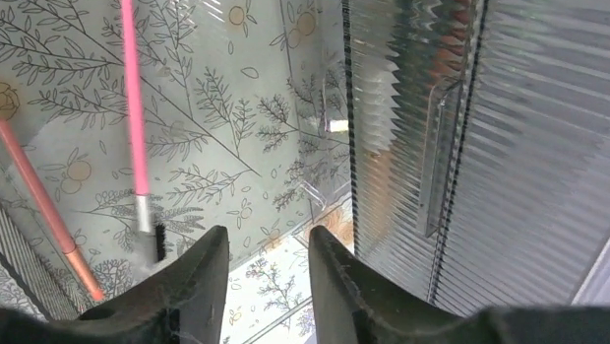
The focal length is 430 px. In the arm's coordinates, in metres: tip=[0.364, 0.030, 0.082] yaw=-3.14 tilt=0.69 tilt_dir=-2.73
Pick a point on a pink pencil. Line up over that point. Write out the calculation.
Pink pencil: at (55, 223)
Spot straight below the gripper: (167, 140)
Gap right in the image ≈ -0.058 m
Gap up in the image ≈ -0.021 m
Image right, in the arm's axes = (cos(yaw), sin(yaw)) = (cos(-3.14), sin(-3.14)) = (-1.000, -0.002)
Image up, in the arm's axes = (-sin(yaw), cos(yaw)) = (0.002, -1.000)
Move = gap right × image right + gap up × image up = -0.058 × (-1.000, -0.002) + (-0.021) × (0.002, -1.000) = (0.058, 0.021) m
Goal = tip + move = (0.364, 0.030) + (0.058, 0.021) = (0.422, 0.051) m
Distance to move = √(0.058² + 0.021²) = 0.062 m
Lined up before the move (within 0.02 m)? 0.062 ≥ 0.02, so no
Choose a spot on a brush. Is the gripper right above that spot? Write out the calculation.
Brush: at (151, 248)
Spot straight below the gripper: (167, 140)
Gap right in the image ≈ -0.019 m
Gap up in the image ≈ -0.060 m
Image right, in the arm's axes = (cos(yaw), sin(yaw)) = (cos(-3.14), sin(-3.14)) = (-1.000, -0.002)
Image up, in the arm's axes = (-sin(yaw), cos(yaw)) = (0.002, -1.000)
Move = gap right × image right + gap up × image up = -0.019 × (-1.000, -0.002) + (-0.060) × (0.002, -1.000) = (0.019, 0.060) m
Goal = tip + move = (0.364, 0.030) + (0.019, 0.060) = (0.383, 0.090) m
Distance to move = √(0.019² + 0.060²) = 0.063 m
Lined up (within 0.02 m)? 0.063 ≥ 0.02, so no
